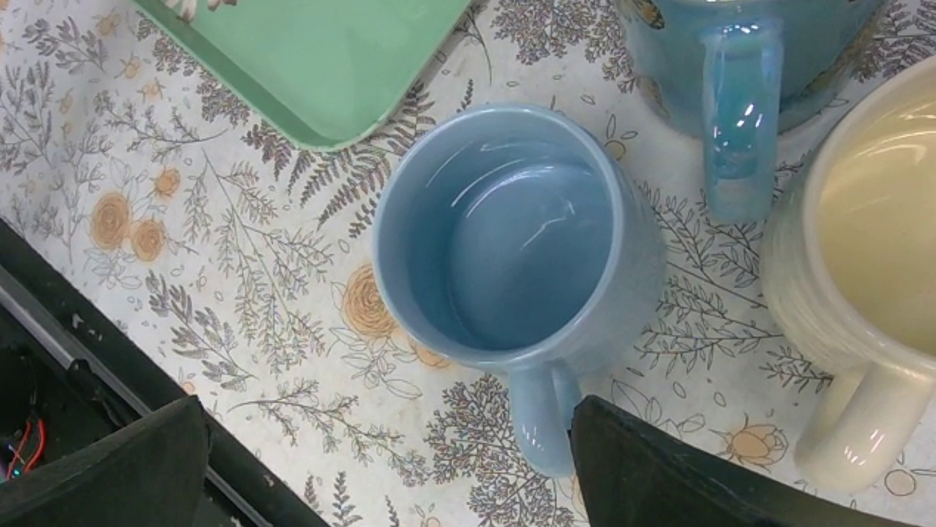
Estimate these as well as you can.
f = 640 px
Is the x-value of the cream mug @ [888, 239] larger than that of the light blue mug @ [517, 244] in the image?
yes
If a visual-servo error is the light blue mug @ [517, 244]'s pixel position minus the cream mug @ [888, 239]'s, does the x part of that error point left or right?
left
